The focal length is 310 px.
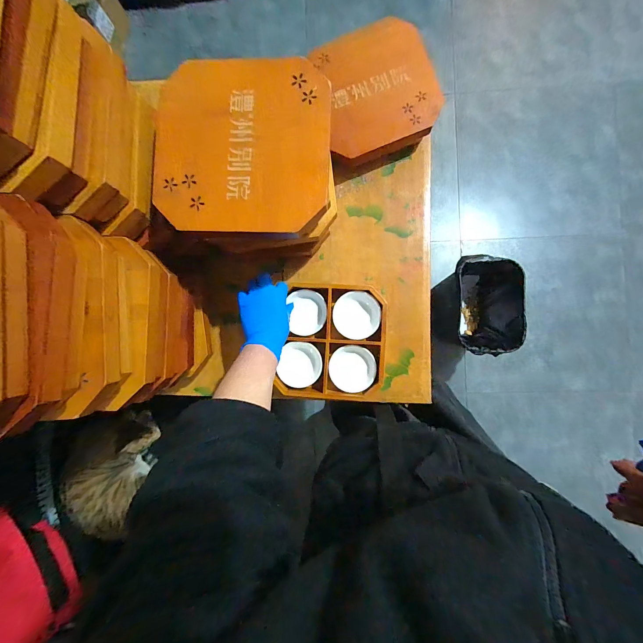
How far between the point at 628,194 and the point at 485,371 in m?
0.947

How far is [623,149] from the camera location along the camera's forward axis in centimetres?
128.3

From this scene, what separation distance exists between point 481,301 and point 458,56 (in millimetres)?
1121

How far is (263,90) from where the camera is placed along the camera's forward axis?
39.8 cm

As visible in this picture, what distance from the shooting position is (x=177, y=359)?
49.4 cm

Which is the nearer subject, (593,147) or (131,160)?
(131,160)

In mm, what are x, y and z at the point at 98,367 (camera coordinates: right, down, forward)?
(-259, 53, 359)

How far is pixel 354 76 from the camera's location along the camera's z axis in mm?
586

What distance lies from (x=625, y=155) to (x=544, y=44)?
1.974ft

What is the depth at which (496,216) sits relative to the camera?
4.354ft

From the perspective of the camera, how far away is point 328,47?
58.2 centimetres

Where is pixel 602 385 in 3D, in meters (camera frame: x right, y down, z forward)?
(1.121, 0.254, 1.236)

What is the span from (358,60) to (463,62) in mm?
1168

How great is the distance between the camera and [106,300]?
347 mm

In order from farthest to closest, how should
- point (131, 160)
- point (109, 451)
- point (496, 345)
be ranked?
point (496, 345), point (109, 451), point (131, 160)

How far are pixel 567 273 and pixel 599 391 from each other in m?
0.489

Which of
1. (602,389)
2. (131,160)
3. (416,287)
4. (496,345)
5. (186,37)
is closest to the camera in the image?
(131,160)

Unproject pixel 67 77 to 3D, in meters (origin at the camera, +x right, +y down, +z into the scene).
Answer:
(-0.249, -0.239, 0.303)

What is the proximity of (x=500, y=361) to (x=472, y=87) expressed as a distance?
1.198 metres

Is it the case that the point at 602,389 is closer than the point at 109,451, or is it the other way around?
the point at 109,451

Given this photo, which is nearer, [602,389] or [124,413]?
[124,413]

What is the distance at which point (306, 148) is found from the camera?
15.33 inches

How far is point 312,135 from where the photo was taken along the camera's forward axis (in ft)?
1.275
